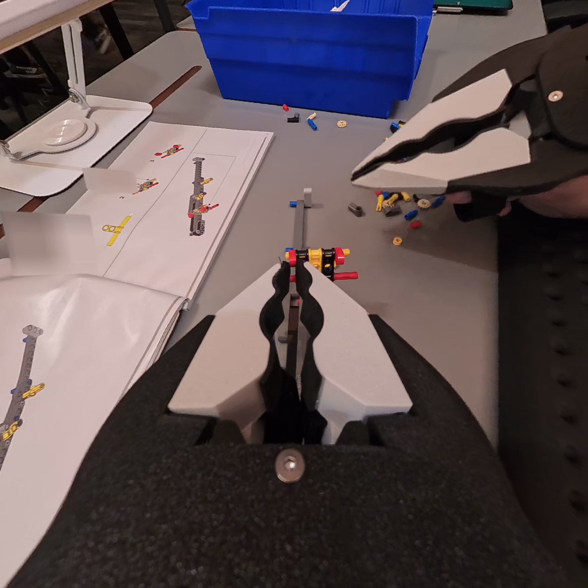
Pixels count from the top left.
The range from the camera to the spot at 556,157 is 134 millimeters.
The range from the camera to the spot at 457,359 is 187 millimeters.
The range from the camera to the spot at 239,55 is 336 millimeters.
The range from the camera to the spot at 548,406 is 151 millimeters.
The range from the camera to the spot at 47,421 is 177 millimeters.
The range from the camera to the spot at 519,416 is 155 millimeters.
